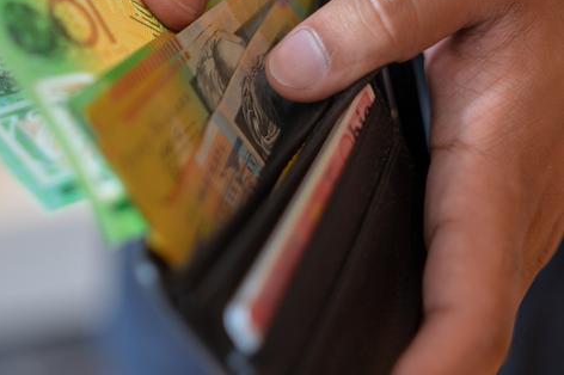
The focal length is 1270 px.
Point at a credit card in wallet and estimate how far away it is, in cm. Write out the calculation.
Location: (293, 233)
Endpoints: (235, 345), (369, 87)
Span in the image = √((369 - 235)² + (345 - 87)²) = 291 px
Real span ≈ 7.0 cm
Depth = focal length · real span / span in the image = 1270 · 7.0 / 291 = 30.5 cm
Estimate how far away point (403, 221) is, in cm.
36.3
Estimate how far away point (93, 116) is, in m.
0.30
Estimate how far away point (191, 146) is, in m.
0.33
